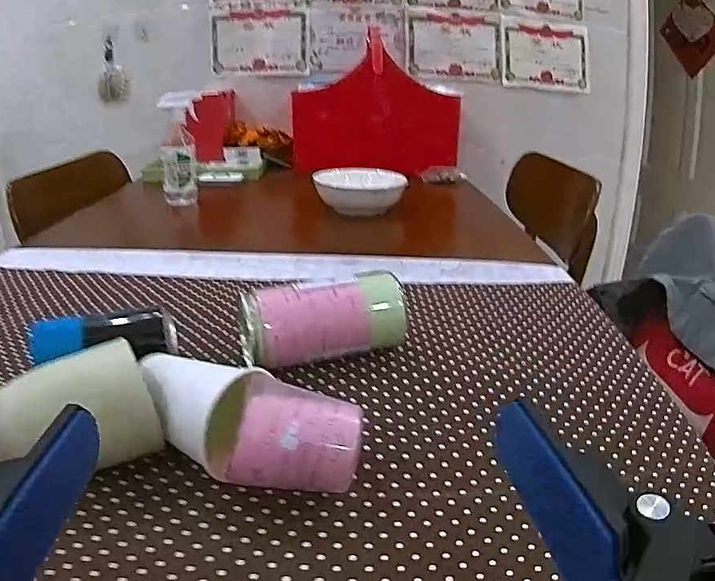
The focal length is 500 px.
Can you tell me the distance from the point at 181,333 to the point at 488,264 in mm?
403

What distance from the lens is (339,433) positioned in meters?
0.270

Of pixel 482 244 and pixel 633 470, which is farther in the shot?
pixel 482 244

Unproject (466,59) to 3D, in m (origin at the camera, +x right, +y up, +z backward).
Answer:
(0.321, 0.639, -1.269)

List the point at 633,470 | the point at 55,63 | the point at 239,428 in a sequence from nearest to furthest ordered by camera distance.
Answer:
the point at 239,428 < the point at 633,470 < the point at 55,63

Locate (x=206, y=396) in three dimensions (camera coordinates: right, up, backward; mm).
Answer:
(-83, -60, -266)

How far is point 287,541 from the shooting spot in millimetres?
255

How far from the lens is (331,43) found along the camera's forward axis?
1.248 metres

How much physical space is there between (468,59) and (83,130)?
1.178m

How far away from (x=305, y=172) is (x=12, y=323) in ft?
2.842

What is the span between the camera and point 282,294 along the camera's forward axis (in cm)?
39.7

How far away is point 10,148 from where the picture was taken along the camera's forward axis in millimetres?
1330

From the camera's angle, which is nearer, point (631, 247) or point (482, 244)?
point (482, 244)

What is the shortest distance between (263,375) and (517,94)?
129.5 centimetres

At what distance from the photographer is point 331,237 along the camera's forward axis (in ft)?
2.439

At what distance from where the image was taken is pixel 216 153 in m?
1.199

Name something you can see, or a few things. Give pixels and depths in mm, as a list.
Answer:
- white bowl [360,189]: 813 mm
- red box [376,123]: 1150 mm
- pale green cup [100,384]: 266 mm

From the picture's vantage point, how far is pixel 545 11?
1.204 m
